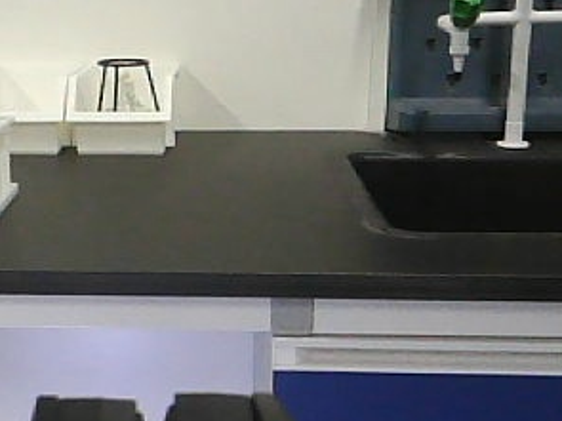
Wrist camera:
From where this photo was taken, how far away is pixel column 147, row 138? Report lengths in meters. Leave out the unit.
1.37
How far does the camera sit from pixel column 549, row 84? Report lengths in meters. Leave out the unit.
1.58
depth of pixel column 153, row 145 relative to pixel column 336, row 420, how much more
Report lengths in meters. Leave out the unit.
0.45
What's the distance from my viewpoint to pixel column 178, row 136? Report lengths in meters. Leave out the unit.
1.53
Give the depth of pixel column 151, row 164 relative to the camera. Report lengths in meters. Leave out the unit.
1.30
